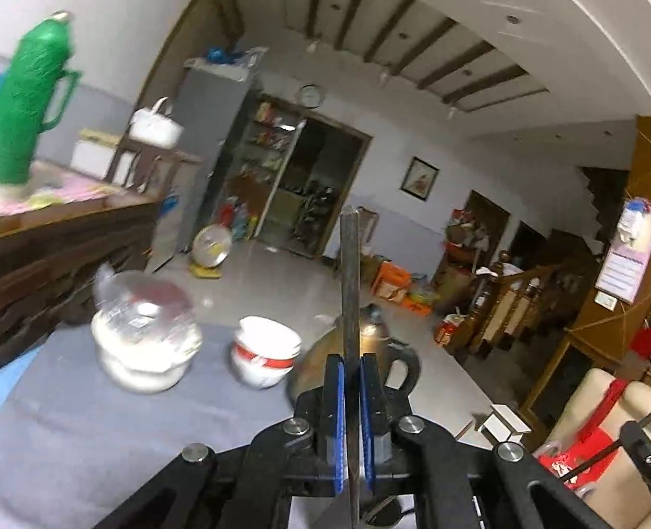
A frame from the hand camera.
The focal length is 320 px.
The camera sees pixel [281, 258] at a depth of 413.6 cm.
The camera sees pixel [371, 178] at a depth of 464.4 cm.
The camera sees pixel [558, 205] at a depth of 471.5 cm.
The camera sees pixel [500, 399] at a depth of 224.6 cm.
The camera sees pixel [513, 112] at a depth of 296.2 cm.
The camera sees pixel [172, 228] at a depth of 229.7 cm.
